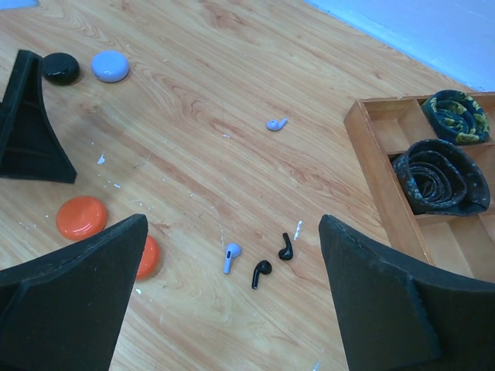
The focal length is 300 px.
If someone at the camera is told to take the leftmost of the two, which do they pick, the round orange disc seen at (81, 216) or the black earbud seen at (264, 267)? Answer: the round orange disc
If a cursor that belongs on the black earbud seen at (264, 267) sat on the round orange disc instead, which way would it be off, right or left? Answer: left
